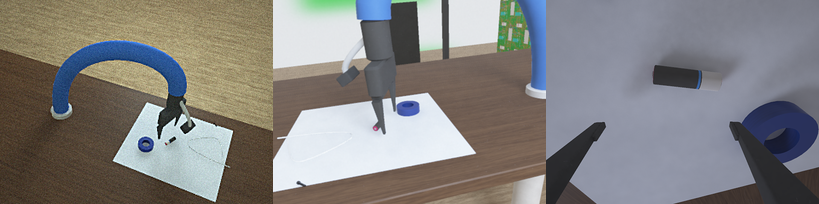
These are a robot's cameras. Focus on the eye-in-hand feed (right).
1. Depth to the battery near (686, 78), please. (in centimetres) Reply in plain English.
From the viewpoint of this photo, the battery near (686, 78) is 11.5cm away.
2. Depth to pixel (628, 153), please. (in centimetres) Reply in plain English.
From the viewpoint of this photo, pixel (628, 153) is 16.8cm away.
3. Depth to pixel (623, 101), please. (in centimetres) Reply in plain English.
From the viewpoint of this photo, pixel (623, 101) is 13.7cm away.
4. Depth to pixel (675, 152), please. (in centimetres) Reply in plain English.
From the viewpoint of this photo, pixel (675, 152) is 17.1cm away.
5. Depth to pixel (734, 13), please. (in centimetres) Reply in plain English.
From the viewpoint of this photo, pixel (734, 13) is 10.8cm away.
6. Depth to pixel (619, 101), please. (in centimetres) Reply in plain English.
From the viewpoint of this photo, pixel (619, 101) is 13.7cm away.
